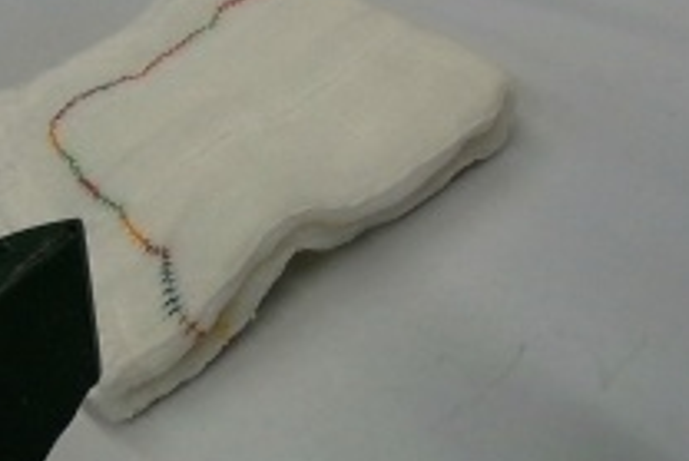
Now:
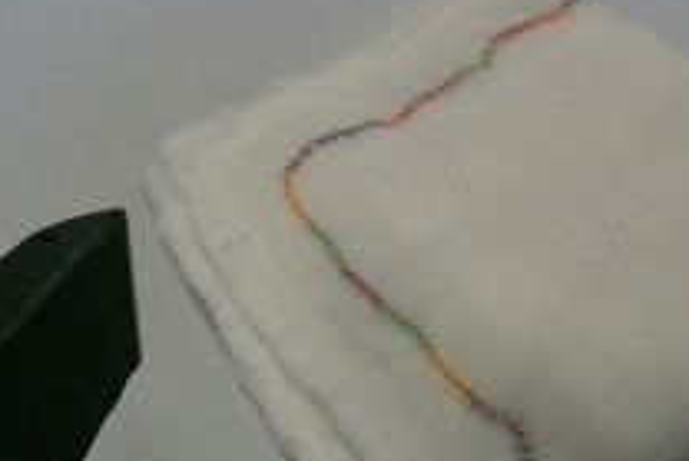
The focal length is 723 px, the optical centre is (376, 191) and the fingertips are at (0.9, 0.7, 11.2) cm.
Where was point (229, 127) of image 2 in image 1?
[17, 94]
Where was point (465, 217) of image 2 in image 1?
[171, 129]
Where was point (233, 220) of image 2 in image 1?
[7, 157]
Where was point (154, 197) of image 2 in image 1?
out of view
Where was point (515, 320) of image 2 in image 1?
[185, 187]
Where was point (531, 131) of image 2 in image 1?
[237, 67]
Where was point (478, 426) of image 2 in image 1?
[142, 257]
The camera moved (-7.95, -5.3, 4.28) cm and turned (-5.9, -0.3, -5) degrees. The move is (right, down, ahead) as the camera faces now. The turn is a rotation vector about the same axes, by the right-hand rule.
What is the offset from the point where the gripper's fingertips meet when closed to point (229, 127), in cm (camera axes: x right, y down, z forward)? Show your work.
Same point in image 1: (17, 94)
Lens distortion: small
Corrected for the turn = (17, 94) rotated by (5.9, 0.3, 5) degrees = (27, -14)
Disparity in x = 27 - 229 = -202 px
Pixels from centre = 27 - 376 = -349 px
Depth = (focal length * move right - pixels from centre * move ahead) / disparity = (723 * (-7.95) - (-349) * 4.28) / (-202) = (-5747.85 - (-1493.72)) / (-202) = -4254.13 / (-202) = 21.1 cm
Right of the camera = (x - centre x) * depth / focal length = (229 - 376) * 21.1 / 723 = -4.3 cm
Down from the camera = (y - centre y) * depth / focal length = (127 - 191) * 21.1 / 723 = -1.9 cm
Offset = (right, down, depth) - fingertips = (-4.3, -1.9, 21.1) - (0.9, 0.7, 11.2) = (-5.2, -2.6, 9.9) cm
Between the fingers? no
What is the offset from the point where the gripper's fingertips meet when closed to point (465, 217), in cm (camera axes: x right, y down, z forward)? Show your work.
Same point in image 1: (171, 129)
Lens distortion: small
Corrected for the turn = (171, 129) rotated by (5.9, 0.3, 5) degrees = (181, 35)
Disparity in x = 181 - 465 = -284 px
Pixels from centre = 181 - 376 = -195 px
Depth = (focal length * move right - pixels from centre * move ahead) / disparity = (723 * (-7.95) - (-195) * 4.28) / (-284) = (-5747.85 - (-834.6)) / (-284) = -4913.25 / (-284) = 17.3 cm
Right of the camera = (x - centre x) * depth / focal length = (465 - 376) * 17.3 / 723 = 2.1 cm
Down from the camera = (y - centre y) * depth / focal length = (217 - 191) * 17.3 / 723 = 0.6 cm
Offset = (right, down, depth) - fingertips = (2.1, 0.6, 17.3) - (0.9, 0.7, 11.2) = (1.2, -0.1, 6.1) cm
Between the fingers? no
